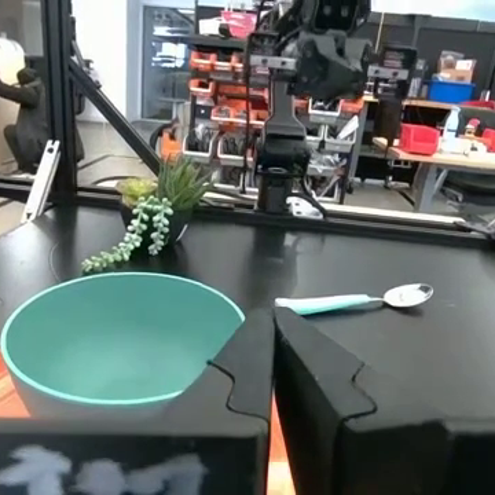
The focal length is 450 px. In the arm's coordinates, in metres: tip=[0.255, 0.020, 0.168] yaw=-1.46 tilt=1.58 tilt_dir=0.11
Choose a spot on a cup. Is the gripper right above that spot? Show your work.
Cup: at (121, 343)
Going straight down, the gripper lands: below the picture
Gap right in the picture ~ -0.079 m
Gap up in the picture ~ 0.194 m
Picture right, in the arm's axes = (cos(yaw), sin(yaw)) = (cos(-1.46), sin(-1.46)) = (0.111, -0.994)
Picture up, in the arm's axes = (-sin(yaw), cos(yaw)) = (0.994, 0.111)
Move = gap right * picture right + gap up * picture up = -0.079 * (0.111, -0.994) + 0.194 * (0.994, 0.111) = (0.184, 0.100) m
Goal = tip + move = (0.255, 0.020) + (0.184, 0.100) = (0.439, 0.120) m
Length of the move = sqrt(0.184**2 + 0.100**2) = 0.209 m
Lined up (within 0.02 m)? 0.209 >= 0.02, so no
